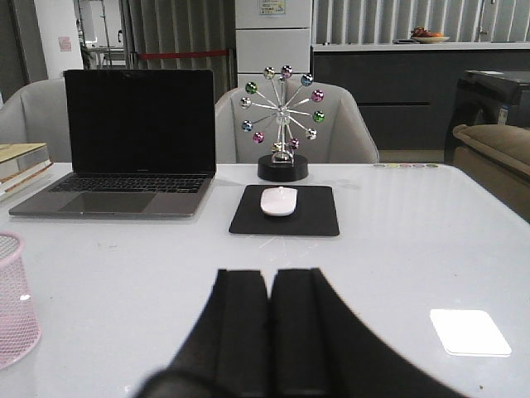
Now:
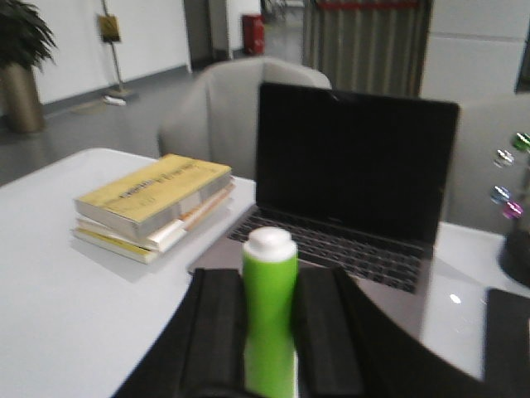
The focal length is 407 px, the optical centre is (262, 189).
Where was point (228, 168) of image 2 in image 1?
[44, 144]
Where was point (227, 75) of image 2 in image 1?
[40, 89]
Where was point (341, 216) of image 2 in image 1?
[147, 166]
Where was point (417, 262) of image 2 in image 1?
[202, 180]
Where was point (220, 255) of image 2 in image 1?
[42, 201]
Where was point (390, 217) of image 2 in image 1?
[182, 158]
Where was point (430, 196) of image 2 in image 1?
[204, 136]
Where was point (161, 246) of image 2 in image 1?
out of view
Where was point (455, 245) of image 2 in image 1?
[231, 172]
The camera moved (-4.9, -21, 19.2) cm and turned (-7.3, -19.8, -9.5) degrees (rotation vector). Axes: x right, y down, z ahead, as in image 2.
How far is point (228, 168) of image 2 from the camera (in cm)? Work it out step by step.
In image 1: (44, 144)
Lens distortion: small
Without the rotation = (44, 144) rotated by (7.3, 19.8, 9.5) degrees = (212, 76)
Parallax in y = 76 - 168 = -92 px
Pixels from centre = 76 - 189 = -113 px
Depth = (focal length · move down - pixels from centre · move ahead) / parallax = (407 · (-21) - (-113) · 19.2) / (-92) = (-8547 - (-2169.6)) / (-92) = -6377.4 / (-92) = 69.3 cm
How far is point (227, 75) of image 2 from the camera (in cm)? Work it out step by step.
In image 1: (40, 89)
Lens distortion: small
Without the rotation = (40, 89) rotated by (7.3, 19.8, 9.5) degrees = (215, 24)
Parallax in y = 24 - 75 = -51 px
Pixels from centre = 24 - 189 = -165 px
Depth = (focal length · move down - pixels from centre · move ahead) / parallax = (407 · (-21) - (-165) · 19.2) / (-51) = (-8547 - (-3168)) / (-51) = -5379 / (-51) = 105.5 cm
